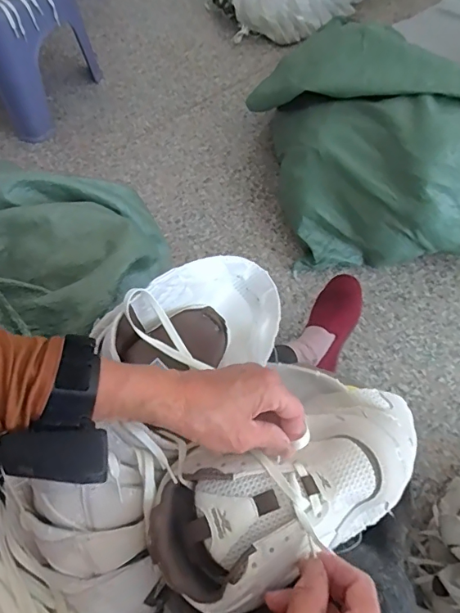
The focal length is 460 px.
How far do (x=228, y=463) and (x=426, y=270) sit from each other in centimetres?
80.6

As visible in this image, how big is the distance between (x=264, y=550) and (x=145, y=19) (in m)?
1.525

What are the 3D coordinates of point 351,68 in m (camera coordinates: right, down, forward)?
(0.232, -0.459, 0.869)

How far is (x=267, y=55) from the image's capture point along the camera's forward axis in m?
1.331

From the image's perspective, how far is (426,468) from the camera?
0.864 meters

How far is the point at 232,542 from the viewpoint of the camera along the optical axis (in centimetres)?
37.8

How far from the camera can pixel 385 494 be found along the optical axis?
401 millimetres

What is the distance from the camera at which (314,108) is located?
93.4cm

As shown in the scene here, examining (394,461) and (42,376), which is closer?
(42,376)

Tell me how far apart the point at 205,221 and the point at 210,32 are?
2.366 ft

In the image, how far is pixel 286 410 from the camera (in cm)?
37.8

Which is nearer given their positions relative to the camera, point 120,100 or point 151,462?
point 151,462

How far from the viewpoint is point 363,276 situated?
3.392 ft

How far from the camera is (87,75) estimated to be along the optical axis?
1.306 m

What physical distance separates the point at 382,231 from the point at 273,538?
0.693 m

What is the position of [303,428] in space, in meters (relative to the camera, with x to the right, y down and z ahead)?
(0.059, 0.100, 0.394)

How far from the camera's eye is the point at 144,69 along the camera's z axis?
1.289m

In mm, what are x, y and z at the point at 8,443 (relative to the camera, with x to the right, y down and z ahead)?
(-148, 91, 299)

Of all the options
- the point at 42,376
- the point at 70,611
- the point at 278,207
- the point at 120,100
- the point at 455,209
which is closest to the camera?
the point at 42,376

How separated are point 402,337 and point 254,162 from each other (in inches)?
21.70

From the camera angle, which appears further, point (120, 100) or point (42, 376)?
point (120, 100)

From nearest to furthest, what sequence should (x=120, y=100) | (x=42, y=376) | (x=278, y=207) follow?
(x=42, y=376) → (x=278, y=207) → (x=120, y=100)

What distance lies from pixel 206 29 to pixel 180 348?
1306 millimetres
